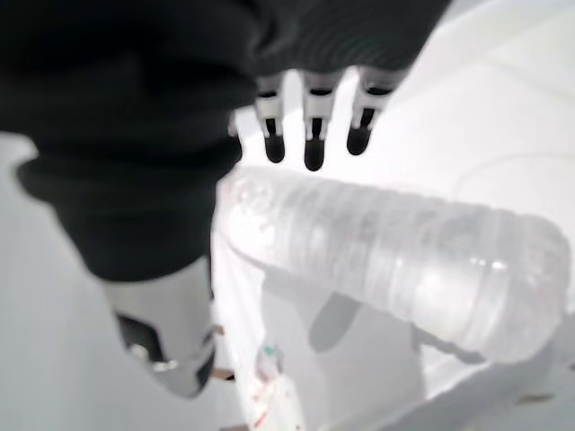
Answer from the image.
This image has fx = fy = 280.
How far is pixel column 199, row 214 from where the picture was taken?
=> roughly 72 millimeters
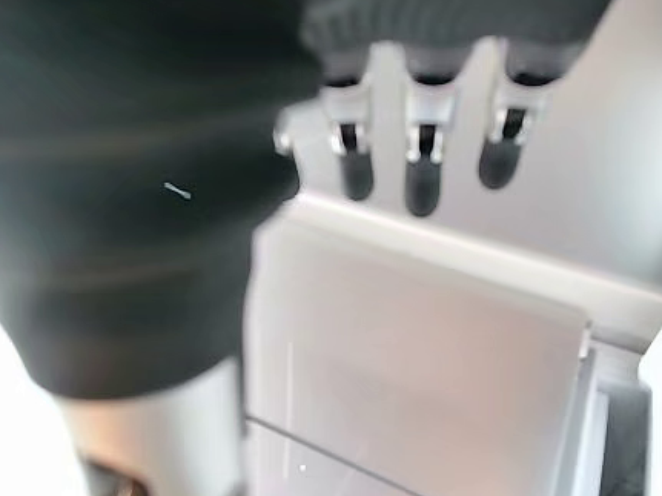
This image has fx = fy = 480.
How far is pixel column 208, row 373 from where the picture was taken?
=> roughly 80 millimeters
